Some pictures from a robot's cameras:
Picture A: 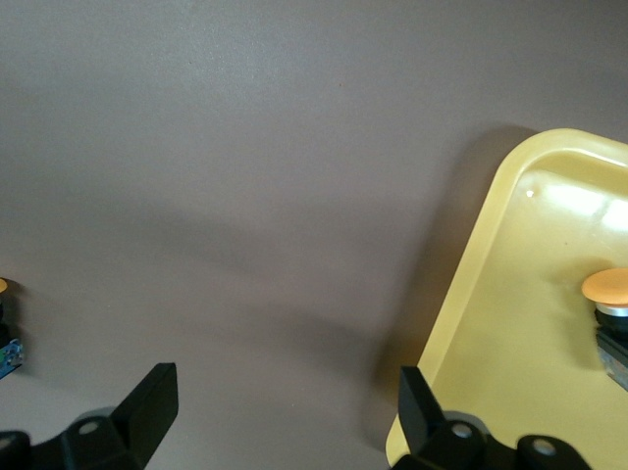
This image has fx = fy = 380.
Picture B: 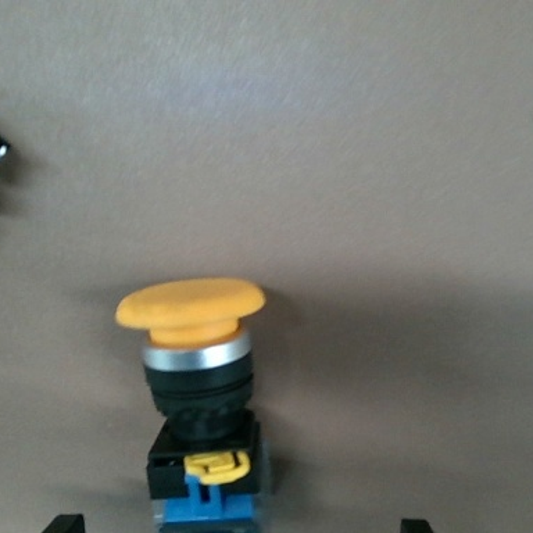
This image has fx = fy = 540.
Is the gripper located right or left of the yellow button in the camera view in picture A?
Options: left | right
left
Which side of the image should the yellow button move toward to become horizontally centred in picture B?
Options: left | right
right
